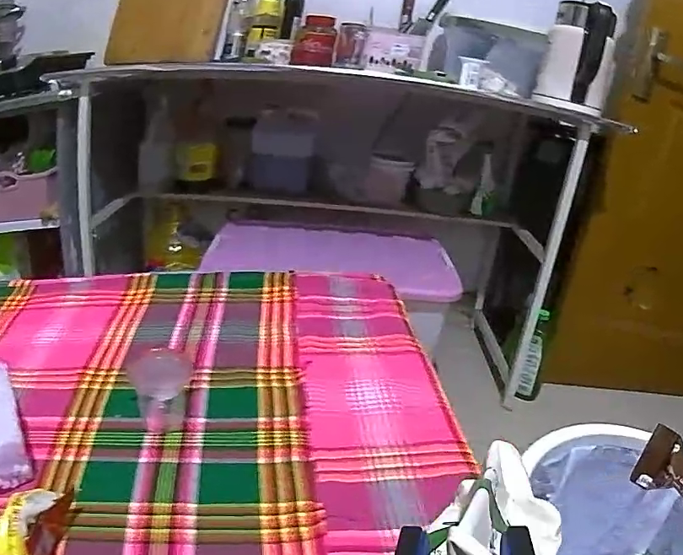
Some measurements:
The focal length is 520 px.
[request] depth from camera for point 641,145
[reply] Roughly 105.1 cm.
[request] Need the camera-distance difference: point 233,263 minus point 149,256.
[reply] Something like -33.3 cm.
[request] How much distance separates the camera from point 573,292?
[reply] It's about 119.8 cm away.
